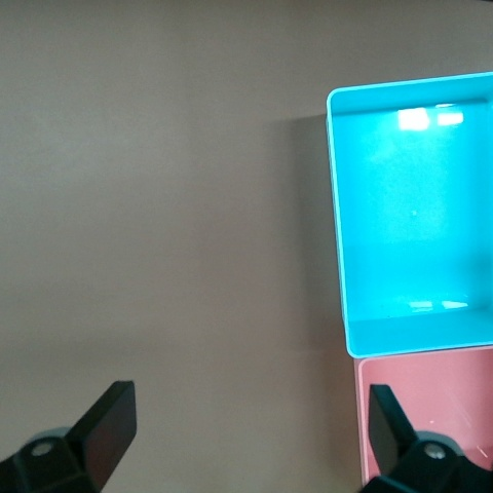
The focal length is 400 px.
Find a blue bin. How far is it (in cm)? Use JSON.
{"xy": [435, 158], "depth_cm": 55.0}
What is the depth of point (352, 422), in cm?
60.9
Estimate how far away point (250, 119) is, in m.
0.540
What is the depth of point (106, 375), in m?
0.599
